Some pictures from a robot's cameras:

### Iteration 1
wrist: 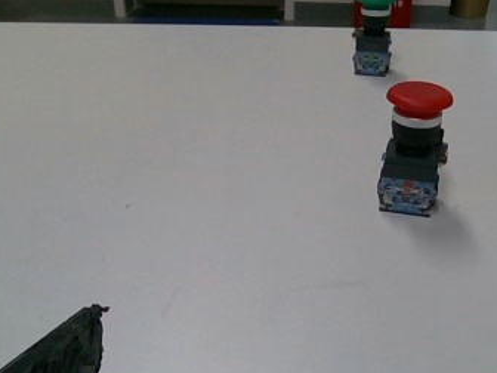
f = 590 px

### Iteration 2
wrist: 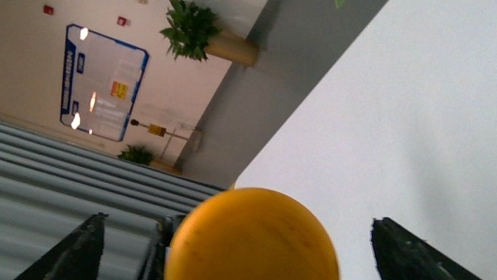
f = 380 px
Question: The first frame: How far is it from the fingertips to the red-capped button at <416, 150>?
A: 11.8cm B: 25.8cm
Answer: B

